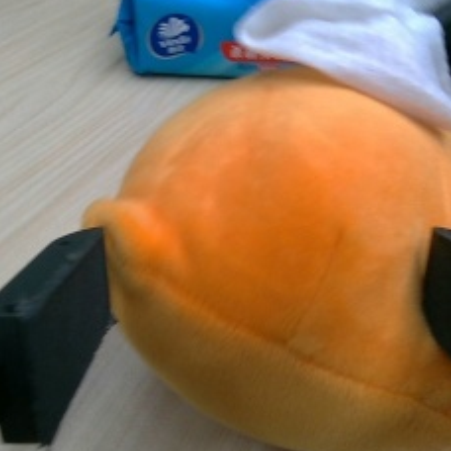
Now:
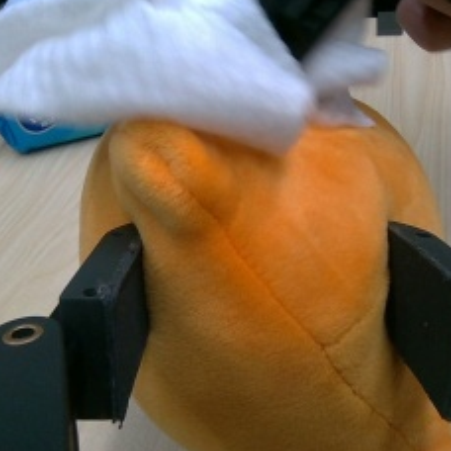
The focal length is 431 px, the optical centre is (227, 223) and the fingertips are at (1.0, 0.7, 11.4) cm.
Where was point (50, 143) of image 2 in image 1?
[169, 71]
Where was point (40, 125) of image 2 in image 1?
[167, 51]
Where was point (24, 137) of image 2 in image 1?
[147, 58]
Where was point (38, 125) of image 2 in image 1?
[165, 50]
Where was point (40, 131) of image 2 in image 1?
[165, 57]
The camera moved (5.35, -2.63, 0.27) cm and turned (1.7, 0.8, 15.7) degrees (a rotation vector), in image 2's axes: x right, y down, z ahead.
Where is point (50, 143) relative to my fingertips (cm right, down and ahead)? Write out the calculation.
Match in image 1: (169, 71)
Lens distortion: small
Corrected for the turn = (169, 71) rotated by (-1.7, -0.8, -15.7) degrees = (126, 107)
Parallax in x = 126 − 50 = 76 px
Pixels from centre = 126 − 227 = -101 px
Depth = (focal length × move right − pixels from centre × move ahead) ÷ parallax = (431 × 5.35 − (-101) × 0.27) ÷ 76 = (2305.85 − (-27.27)) ÷ 76 = 2333.12 ÷ 76 = 30.7 cm
Right of the camera = (x − centre x) × depth ÷ focal length = (50 − 227) × 30.7 ÷ 431 = -12.6 cm
Down from the camera = (y − centre y) × depth ÷ focal length = (143 − 223) × 30.7 ÷ 431 = -5.7 cm
Offset = (right, down, depth) − fingertips = (-12.6, -5.7, 30.7) − (1.0, 0.7, 11.4) = (-13.6, -6.4, 19.3) cm
Between the fingers? no
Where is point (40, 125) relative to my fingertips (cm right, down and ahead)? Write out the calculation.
Match in image 1: (167, 51)
Lens distortion: small
Corrected for the turn = (167, 51) rotated by (-1.7, -0.8, -15.7) degrees = (119, 88)
Parallax in x = 119 − 40 = 79 px
Pixels from centre = 119 − 227 = -108 px
Depth = (focal length × move right − pixels from centre × move ahead) ÷ parallax = (431 × 5.35 − (-108) × 0.27) ÷ 79 = (2305.85 − (-29.16)) ÷ 79 = 2335.01 ÷ 79 = 29.6 cm
Right of the camera = (x − centre x) × depth ÷ focal length = (40 − 227) × 29.6 ÷ 431 = -12.8 cm
Down from the camera = (y − centre y) × depth ÷ focal length = (125 − 223) × 29.6 ÷ 431 = -6.7 cm
Offset = (right, down, depth) − fingertips = (-12.8, -6.7, 29.6) − (1.0, 0.7, 11.4) = (-13.8, -7.4, 18.2) cm
Between the fingers? no
